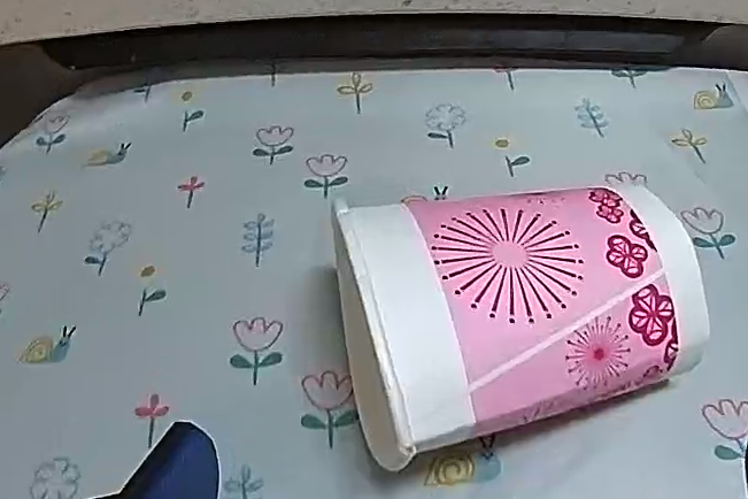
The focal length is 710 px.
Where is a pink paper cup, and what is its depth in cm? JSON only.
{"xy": [495, 312], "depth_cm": 14.8}
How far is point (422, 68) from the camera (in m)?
0.295
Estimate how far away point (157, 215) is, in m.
0.236
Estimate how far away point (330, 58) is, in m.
0.298
